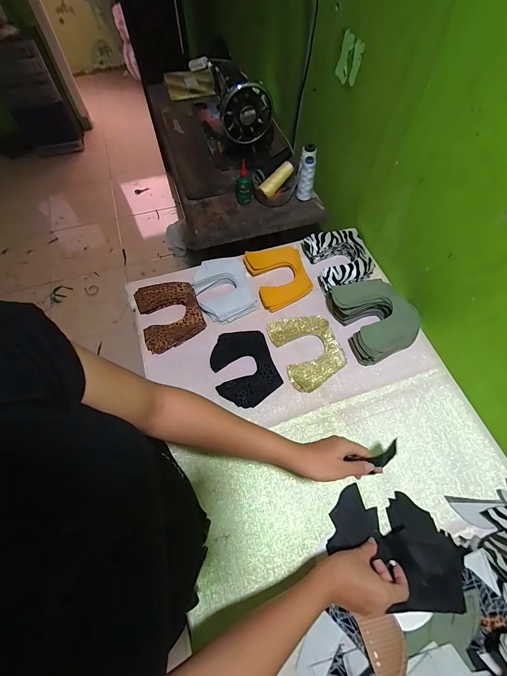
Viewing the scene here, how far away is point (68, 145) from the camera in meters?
2.17

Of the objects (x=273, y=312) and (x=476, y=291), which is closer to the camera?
(x=476, y=291)

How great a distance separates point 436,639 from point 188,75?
1747mm

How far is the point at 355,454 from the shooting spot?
423 mm

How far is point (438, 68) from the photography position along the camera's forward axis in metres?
0.50

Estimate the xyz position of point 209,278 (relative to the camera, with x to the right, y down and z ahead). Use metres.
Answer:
(-0.103, -0.140, 0.703)

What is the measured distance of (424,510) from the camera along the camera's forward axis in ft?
1.66

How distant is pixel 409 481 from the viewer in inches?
20.91

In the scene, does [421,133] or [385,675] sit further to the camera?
[421,133]

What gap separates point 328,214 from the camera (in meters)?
0.88

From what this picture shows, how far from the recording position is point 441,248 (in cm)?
57.2

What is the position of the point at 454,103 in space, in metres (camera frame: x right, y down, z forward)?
(0.318, -0.372, 0.474)

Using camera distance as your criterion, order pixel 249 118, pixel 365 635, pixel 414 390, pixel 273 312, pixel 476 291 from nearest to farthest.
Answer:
pixel 365 635, pixel 476 291, pixel 414 390, pixel 273 312, pixel 249 118

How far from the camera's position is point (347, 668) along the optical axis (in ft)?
1.36

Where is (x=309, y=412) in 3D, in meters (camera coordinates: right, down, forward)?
(0.110, 0.147, 0.589)

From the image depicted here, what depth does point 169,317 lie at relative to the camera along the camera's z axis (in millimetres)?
716

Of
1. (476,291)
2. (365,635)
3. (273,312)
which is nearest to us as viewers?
(365,635)

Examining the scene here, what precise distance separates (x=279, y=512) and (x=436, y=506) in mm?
269

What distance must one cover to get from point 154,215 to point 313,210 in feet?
4.63

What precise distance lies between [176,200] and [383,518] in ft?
5.93

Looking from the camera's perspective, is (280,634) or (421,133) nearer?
(280,634)

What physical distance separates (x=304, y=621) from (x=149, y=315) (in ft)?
1.97

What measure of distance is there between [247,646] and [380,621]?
0.23 m
